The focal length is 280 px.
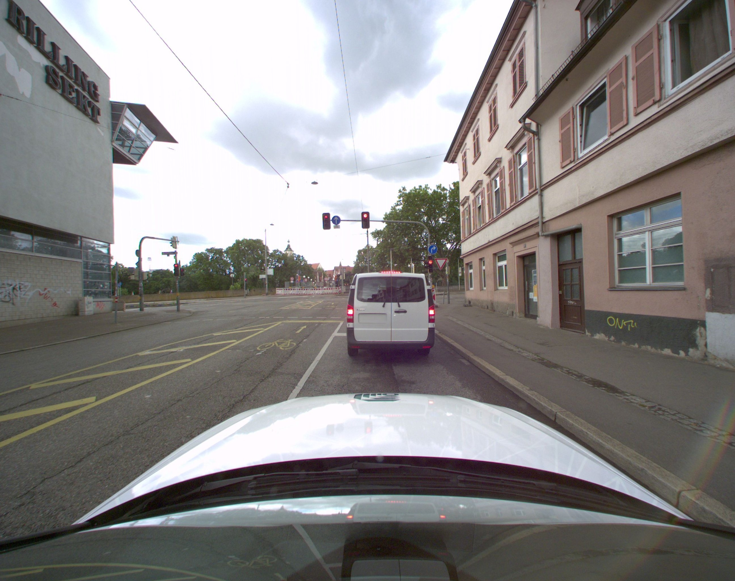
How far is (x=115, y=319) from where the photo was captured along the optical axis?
573 inches

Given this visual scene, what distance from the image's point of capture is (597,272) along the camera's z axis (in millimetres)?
7152

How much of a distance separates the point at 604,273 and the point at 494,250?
6908 mm

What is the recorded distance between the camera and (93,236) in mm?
16396

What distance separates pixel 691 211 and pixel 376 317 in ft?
20.1

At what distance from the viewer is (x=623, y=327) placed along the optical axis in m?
6.46

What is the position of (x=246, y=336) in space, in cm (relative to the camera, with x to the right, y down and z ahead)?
(-396, 148, 862)

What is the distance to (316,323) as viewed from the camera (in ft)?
37.2

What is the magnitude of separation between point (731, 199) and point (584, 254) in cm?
315

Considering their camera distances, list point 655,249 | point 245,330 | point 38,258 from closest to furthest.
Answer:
point 655,249 → point 245,330 → point 38,258

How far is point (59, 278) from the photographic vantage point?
15346 mm

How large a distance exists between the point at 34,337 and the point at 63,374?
27.5 ft

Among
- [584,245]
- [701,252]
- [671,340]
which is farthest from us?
[584,245]

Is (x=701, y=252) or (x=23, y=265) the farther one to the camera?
(x=23, y=265)

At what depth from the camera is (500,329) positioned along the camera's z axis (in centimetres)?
906

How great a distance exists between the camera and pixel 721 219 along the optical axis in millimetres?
4595

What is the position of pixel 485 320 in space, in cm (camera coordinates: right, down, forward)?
(462, 127, 1127)

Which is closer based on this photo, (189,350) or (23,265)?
(189,350)

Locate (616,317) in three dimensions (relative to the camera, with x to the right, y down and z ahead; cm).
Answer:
(586, 68, 660)

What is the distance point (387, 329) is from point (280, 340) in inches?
153

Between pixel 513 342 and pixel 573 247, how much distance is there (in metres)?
3.72

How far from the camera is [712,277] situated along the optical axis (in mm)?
4758

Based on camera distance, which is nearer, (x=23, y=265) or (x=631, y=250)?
(x=631, y=250)
